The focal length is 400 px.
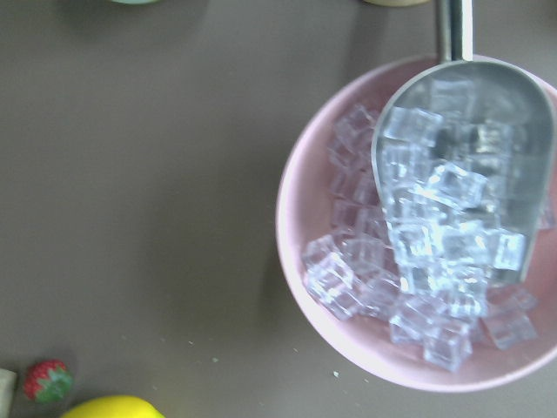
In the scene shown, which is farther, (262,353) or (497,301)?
(262,353)

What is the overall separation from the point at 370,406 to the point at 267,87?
0.274 m

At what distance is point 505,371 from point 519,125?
143 millimetres

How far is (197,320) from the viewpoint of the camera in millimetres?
330

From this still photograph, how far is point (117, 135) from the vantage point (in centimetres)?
34.1

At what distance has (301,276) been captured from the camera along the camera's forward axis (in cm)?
25.5

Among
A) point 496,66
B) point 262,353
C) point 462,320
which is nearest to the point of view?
point 496,66

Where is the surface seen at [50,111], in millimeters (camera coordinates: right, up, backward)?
(-196, 82, -344)

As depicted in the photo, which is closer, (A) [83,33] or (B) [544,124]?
(B) [544,124]

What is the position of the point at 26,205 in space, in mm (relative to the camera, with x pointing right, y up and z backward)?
(-214, 2, -340)

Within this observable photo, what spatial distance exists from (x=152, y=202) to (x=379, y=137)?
19.4cm

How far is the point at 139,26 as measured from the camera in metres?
0.346

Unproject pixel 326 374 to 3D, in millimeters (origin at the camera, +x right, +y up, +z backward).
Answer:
(38, -134, -325)

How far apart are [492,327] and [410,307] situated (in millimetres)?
55

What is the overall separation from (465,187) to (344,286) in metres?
0.097

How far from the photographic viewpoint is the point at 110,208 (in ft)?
1.107

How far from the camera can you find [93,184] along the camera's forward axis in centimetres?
33.9

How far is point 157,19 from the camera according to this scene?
13.61 inches

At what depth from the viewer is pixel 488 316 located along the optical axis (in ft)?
0.843

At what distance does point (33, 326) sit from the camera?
33.4 centimetres

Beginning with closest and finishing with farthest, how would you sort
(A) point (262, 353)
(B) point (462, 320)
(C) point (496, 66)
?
(C) point (496, 66), (B) point (462, 320), (A) point (262, 353)

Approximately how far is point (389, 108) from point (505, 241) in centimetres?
10.5

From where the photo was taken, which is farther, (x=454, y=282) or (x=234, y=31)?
(x=234, y=31)
